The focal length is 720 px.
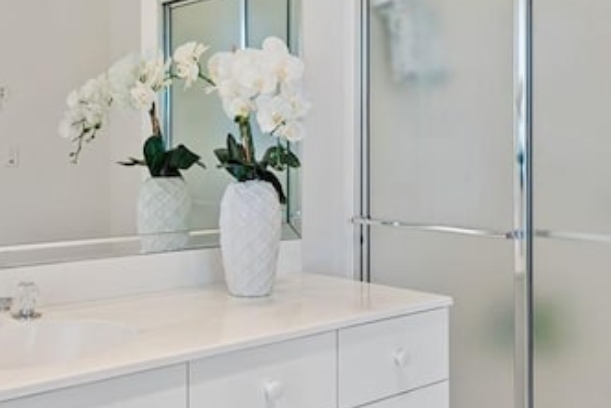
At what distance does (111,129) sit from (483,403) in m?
1.27

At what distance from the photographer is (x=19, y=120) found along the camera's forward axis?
5.15 feet

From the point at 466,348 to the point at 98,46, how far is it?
51.5 inches

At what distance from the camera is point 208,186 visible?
76.1 inches

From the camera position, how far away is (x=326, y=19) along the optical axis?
2158 millimetres

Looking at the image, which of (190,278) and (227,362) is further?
(190,278)

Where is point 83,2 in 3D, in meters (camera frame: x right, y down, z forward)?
(-0.53, -0.48, 1.67)

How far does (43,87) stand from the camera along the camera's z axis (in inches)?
63.0

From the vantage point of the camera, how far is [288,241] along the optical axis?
209 centimetres

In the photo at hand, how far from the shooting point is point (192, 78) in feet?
6.17

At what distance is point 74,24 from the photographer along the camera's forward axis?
165 centimetres

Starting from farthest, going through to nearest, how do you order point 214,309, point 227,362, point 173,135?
1. point 173,135
2. point 214,309
3. point 227,362

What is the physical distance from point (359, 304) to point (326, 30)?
0.91 metres

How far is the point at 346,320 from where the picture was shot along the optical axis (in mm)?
1498

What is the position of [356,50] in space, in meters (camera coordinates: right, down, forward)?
(0.15, -0.48, 2.23)

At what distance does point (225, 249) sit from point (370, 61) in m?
0.83

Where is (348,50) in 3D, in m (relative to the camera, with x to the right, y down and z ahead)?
(0.13, -0.47, 2.22)

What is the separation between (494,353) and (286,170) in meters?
0.77

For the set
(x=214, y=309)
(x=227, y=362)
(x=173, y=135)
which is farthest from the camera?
(x=173, y=135)

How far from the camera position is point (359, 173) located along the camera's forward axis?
7.40ft

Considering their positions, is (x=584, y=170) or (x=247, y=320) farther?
(x=584, y=170)

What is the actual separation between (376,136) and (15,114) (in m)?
1.09

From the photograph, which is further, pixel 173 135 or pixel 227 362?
pixel 173 135
